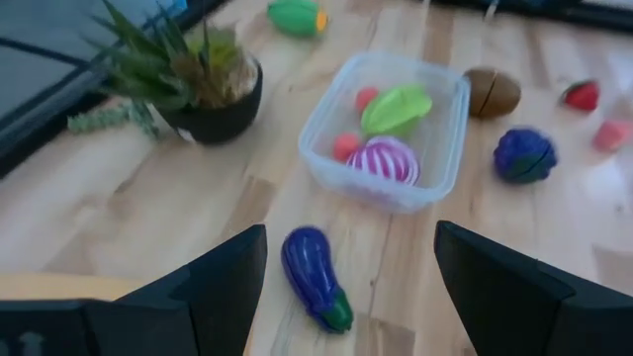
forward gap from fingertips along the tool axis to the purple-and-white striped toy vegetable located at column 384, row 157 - 14.9 cm
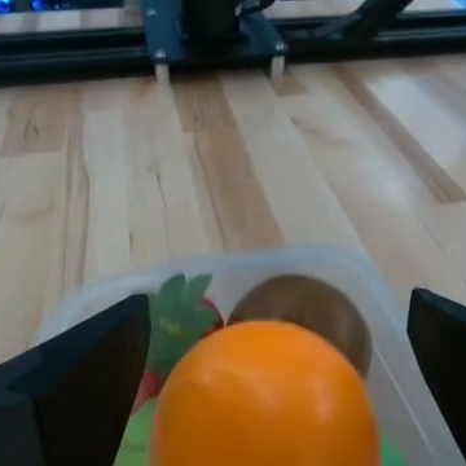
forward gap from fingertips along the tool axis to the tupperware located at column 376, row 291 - 10.2 cm
